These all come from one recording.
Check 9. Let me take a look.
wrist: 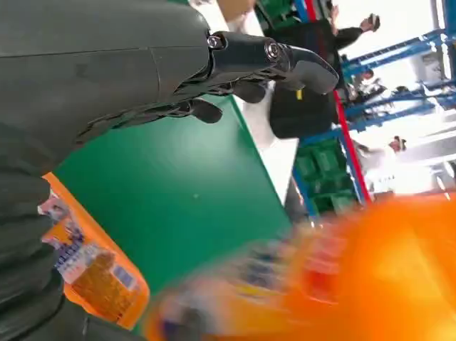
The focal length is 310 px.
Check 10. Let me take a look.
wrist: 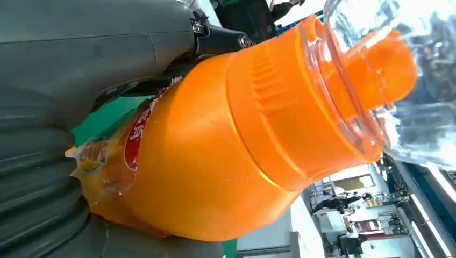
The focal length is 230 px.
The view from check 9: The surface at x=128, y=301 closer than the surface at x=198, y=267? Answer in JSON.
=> {"answer": true}
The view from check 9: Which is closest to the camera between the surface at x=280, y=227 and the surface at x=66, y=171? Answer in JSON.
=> {"answer": "surface at x=66, y=171"}
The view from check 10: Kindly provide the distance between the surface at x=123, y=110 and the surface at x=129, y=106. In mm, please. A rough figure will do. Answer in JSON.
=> {"answer_mm": 23}
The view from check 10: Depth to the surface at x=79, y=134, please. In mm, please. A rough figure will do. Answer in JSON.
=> {"answer_mm": 373}
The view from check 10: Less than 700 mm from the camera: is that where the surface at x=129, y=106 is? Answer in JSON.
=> {"answer": true}
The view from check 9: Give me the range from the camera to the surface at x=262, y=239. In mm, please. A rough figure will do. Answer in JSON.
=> {"answer_mm": 802}
